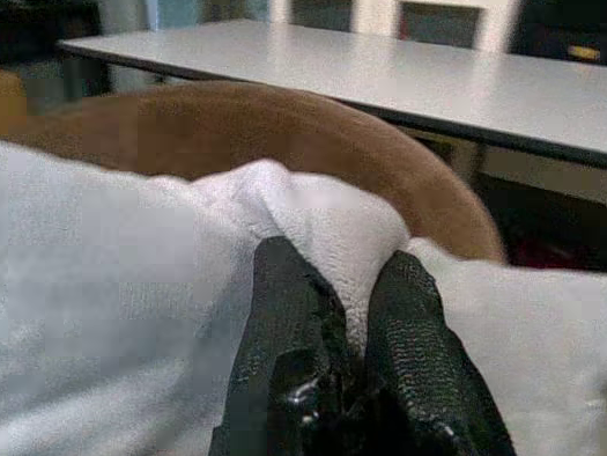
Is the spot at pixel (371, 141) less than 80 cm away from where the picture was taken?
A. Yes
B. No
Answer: A
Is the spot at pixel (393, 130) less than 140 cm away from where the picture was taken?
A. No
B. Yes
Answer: B
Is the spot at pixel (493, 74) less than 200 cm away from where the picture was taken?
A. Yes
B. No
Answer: A
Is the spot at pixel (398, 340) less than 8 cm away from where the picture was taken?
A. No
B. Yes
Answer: B
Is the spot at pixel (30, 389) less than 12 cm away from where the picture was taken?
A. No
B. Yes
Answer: B
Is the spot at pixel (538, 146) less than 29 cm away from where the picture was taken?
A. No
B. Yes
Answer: A
